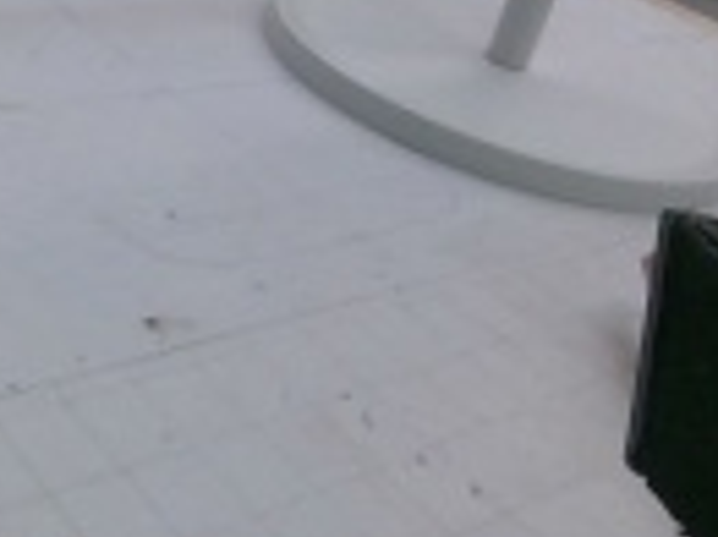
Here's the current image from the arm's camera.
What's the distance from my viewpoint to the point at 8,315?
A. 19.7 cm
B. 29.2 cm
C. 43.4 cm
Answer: B
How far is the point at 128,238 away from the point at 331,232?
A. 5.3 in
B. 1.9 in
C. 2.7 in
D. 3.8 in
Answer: C
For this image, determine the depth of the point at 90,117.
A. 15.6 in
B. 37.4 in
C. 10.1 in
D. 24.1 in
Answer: A
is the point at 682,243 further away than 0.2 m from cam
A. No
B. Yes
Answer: A
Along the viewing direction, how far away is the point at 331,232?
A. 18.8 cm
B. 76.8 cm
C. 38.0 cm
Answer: C
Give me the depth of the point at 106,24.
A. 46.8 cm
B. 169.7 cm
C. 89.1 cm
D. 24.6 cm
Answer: A
